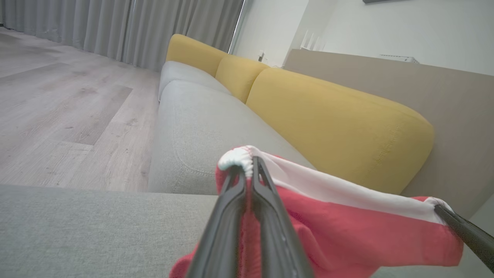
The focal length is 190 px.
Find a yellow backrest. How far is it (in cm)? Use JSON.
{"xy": [362, 137], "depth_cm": 64.7}
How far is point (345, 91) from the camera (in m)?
0.799
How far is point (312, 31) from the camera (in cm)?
166.7
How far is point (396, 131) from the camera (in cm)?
58.8
